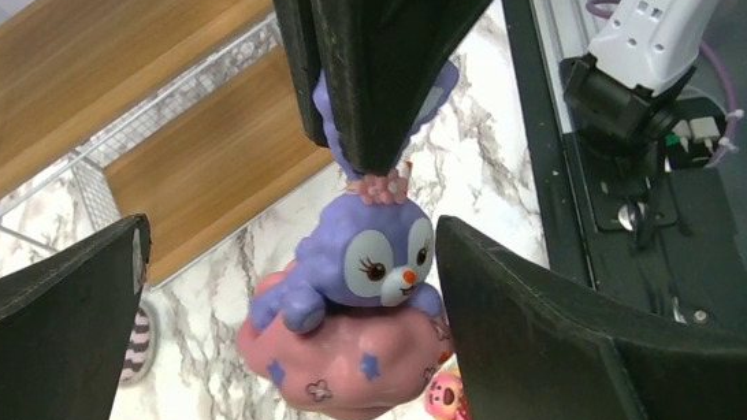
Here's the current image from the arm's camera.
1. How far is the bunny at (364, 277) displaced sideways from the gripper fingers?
Right 1.8cm.
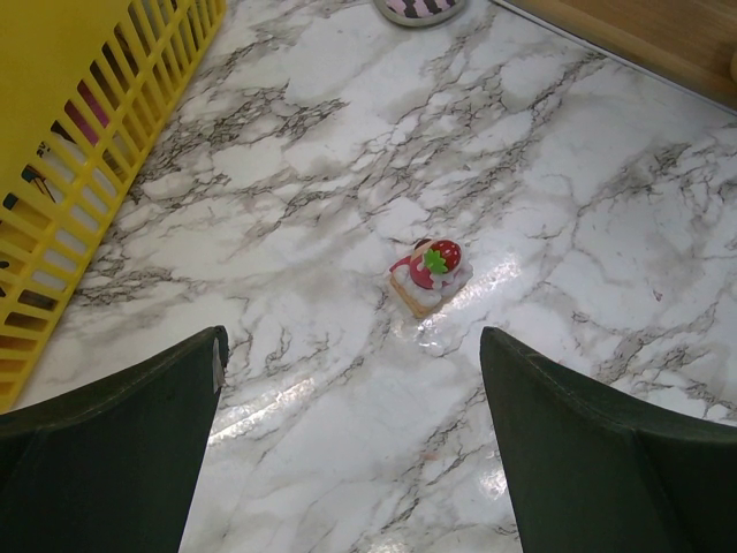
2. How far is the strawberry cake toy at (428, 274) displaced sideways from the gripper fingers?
Right 4.4cm.
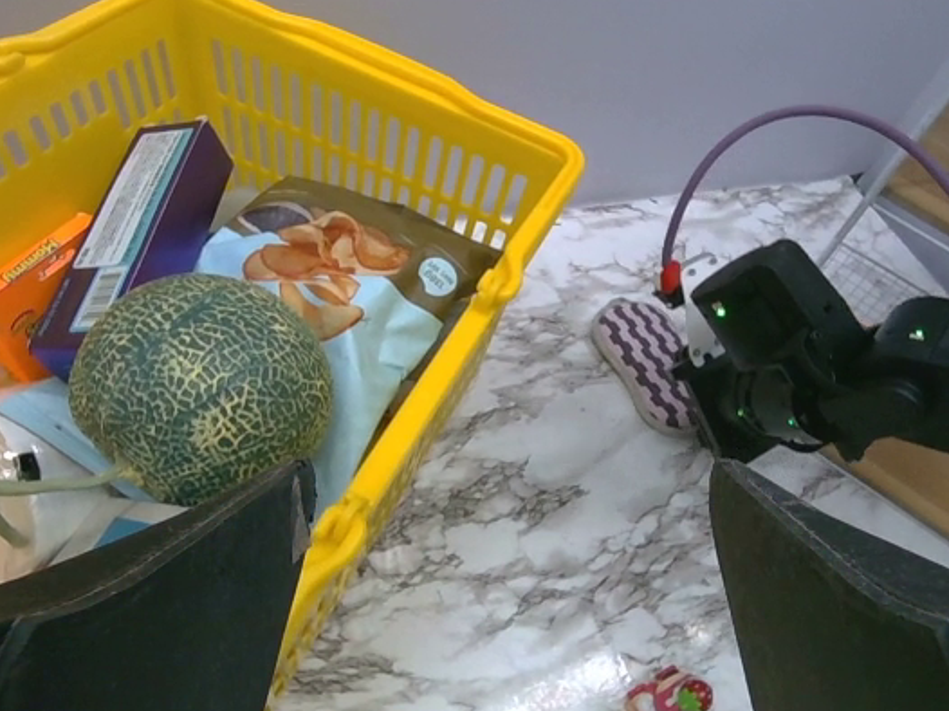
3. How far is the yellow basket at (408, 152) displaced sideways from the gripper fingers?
Left 8.6cm.
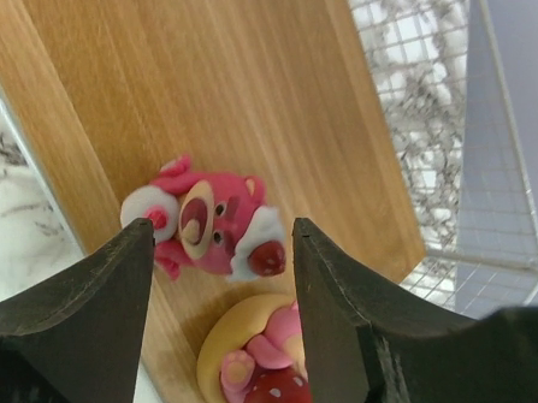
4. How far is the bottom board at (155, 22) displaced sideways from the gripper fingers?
Left 3.0cm.
